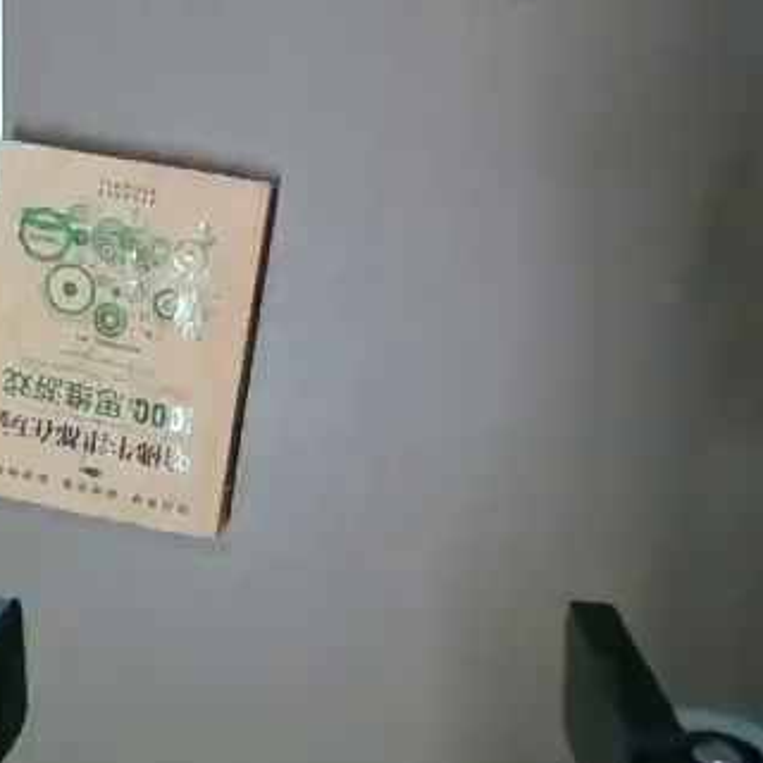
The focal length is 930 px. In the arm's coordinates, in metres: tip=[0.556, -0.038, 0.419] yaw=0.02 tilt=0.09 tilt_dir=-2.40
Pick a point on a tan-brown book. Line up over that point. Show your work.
Tan-brown book: at (120, 265)
Where the gripper would land: (391, 274)
Offset right in the image ≈ -0.165 m
Offset up in the image ≈ 0.006 m
Image right, in the arm's axes = (cos(yaw), sin(yaw)) = (cos(0.02), sin(0.02)) = (1.000, 0.020)
Image up, in the arm's axes = (-sin(yaw), cos(yaw)) = (-0.020, 1.000)
Move = offset right · image right + offset up · image up = -0.165 · (1.000, 0.020) + 0.006 · (-0.020, 1.000) = (-0.165, 0.003) m
New position = tip + move = (0.556, -0.038) + (-0.165, 0.003) = (0.391, -0.035) m
Distance to move = √((-0.165)² + 0.003²) = 0.165 m
Lined up before moving (within 0.02 m)? 0.165 ≥ 0.02, so no
